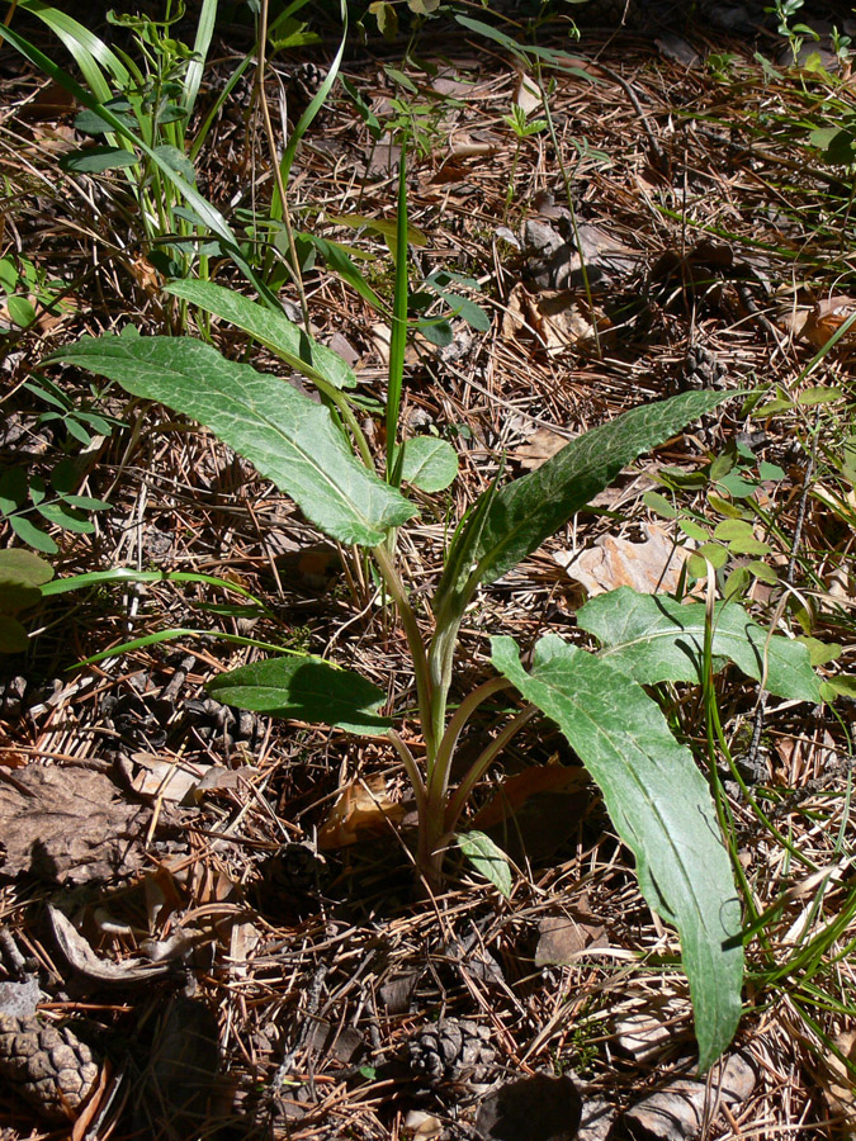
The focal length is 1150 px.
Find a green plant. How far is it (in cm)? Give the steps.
Position in the image: (472, 563)
Endpoints: (174, 284), (738, 1013)
Size in the image = √((738 − 174)² + (1013 − 284)²) = 922 px
True size ≈ 38.9 cm
Depth = focal length × true size / size in the image = 1150 × 38.9 / 922 = 48.5 cm
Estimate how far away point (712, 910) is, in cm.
41.9
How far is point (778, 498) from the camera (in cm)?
70.6
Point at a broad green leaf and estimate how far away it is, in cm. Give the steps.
Position in the image: (651, 817)
Endpoints: (552, 634), (734, 1030)
Size in the image = √((734 − 552)² + (1030 − 634)²) = 436 px
True size ≈ 16.1 cm
Depth = focal length × true size / size in the image = 1150 × 16.1 / 436 = 42.5 cm
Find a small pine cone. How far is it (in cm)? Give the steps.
Position in the image: (452, 1051)
Endpoints: (410, 1056), (492, 1047)
Size in the image = √((492 − 410)² + (1056 − 1047)²) = 82 px
True size ≈ 3.5 cm
Depth = focal length × true size / size in the image = 1150 × 3.5 / 82 = 49.1 cm
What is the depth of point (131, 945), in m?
0.508
